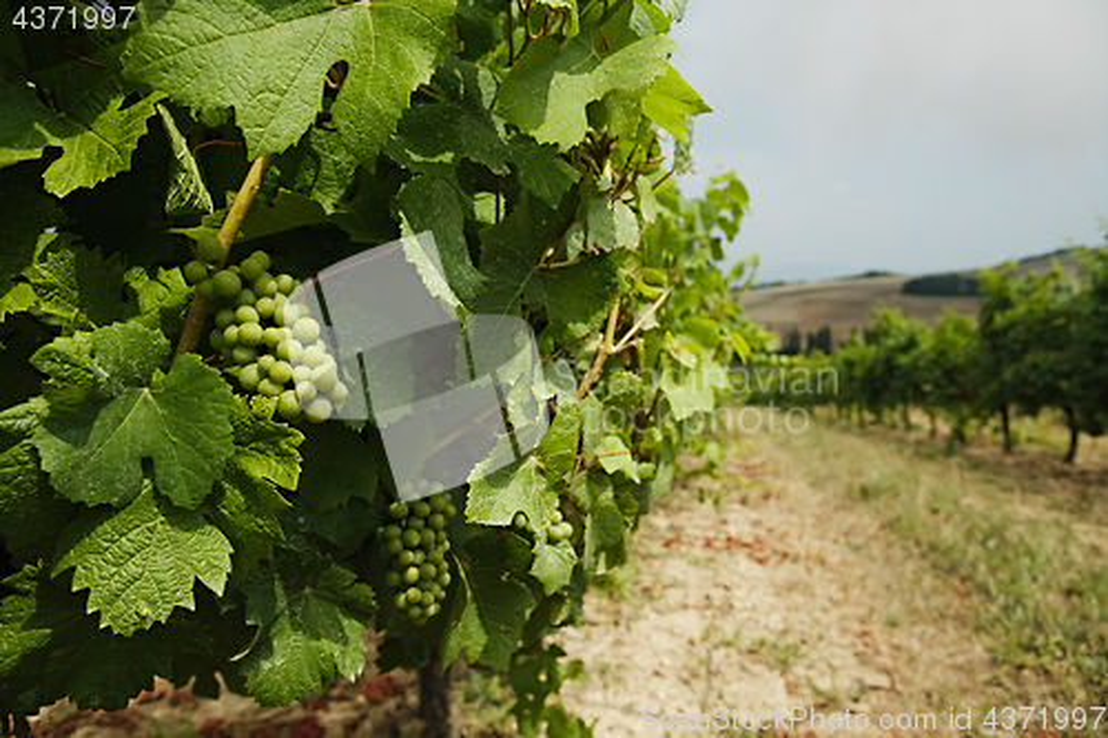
Find the true width of the large vine leaf at x=140, y=424.
12.4 cm.
What is the longest measurement of the bunch of green grapes at x=267, y=333?
14.4 cm.
